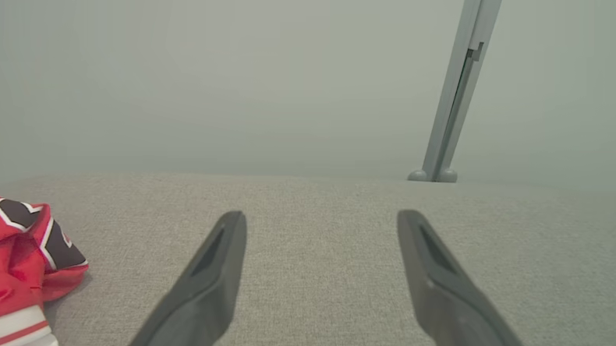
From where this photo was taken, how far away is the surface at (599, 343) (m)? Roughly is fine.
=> 0.26
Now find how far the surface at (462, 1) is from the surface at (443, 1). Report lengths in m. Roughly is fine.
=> 0.04
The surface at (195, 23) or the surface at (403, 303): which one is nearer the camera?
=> surface at (403, 303)
